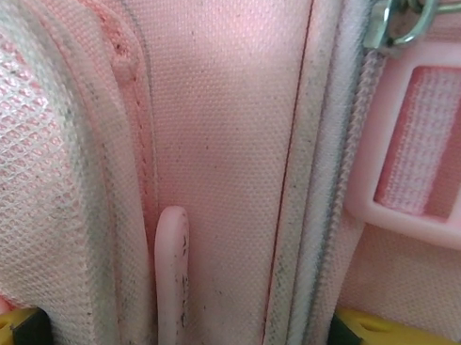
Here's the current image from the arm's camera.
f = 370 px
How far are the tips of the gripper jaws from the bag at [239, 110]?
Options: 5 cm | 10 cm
5 cm

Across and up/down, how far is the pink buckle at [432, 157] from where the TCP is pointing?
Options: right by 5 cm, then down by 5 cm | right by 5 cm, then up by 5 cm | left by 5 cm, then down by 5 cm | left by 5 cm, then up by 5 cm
right by 5 cm, then up by 5 cm

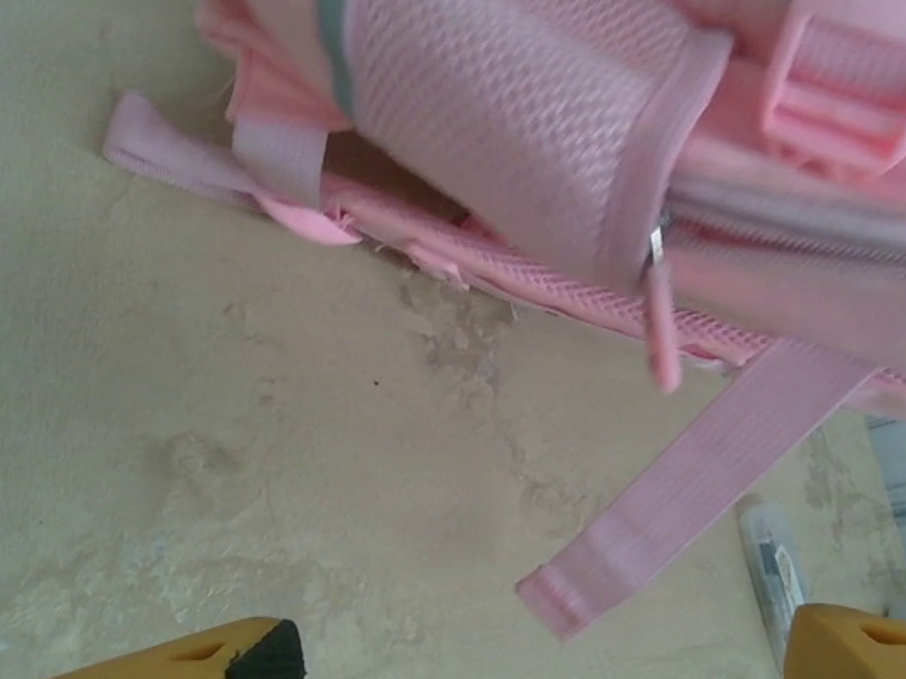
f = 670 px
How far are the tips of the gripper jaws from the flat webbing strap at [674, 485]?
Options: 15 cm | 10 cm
10 cm

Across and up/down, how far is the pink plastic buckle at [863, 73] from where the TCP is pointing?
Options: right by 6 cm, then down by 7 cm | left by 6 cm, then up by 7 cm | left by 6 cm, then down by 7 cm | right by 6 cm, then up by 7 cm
right by 6 cm, then up by 7 cm

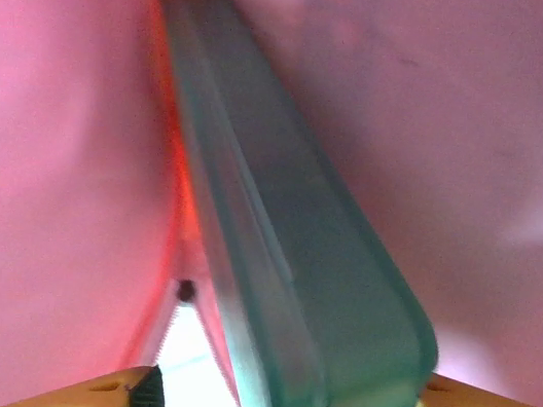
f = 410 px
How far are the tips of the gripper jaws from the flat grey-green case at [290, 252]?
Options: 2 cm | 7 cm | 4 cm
4 cm

